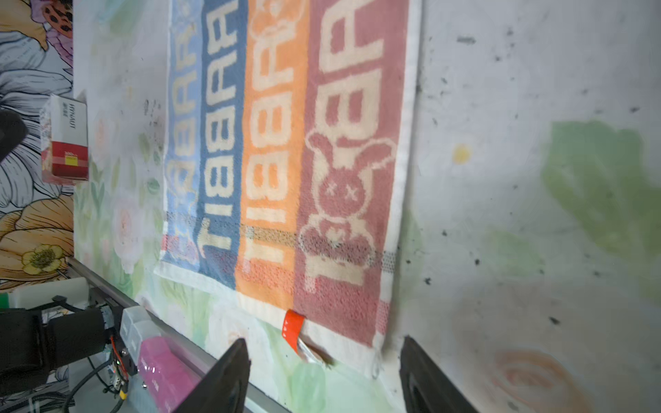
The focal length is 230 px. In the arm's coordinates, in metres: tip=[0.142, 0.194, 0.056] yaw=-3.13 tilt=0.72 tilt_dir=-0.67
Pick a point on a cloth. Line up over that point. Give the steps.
Cloth: at (292, 76)
Where the gripper would land: (368, 308)
Gap right in the picture ≈ -0.057 m
Gap up in the picture ≈ 0.140 m
Picture right, in the arm's axes = (cos(yaw), sin(yaw)) = (cos(-3.13), sin(-3.13)) = (-1.000, -0.012)
Picture up, in the arm's axes = (-sin(yaw), cos(yaw)) = (0.012, -1.000)
Move = gap right × picture right + gap up × picture up = -0.057 × (-1.000, -0.012) + 0.140 × (0.012, -1.000) = (0.059, -0.139) m
Target = tip + move = (0.142, 0.194) + (0.059, -0.139) = (0.201, 0.055) m
Distance to move = √(0.059² + (-0.139)²) = 0.151 m
Lined up already (within 0.02 m)? 0.151 ≥ 0.02, so no
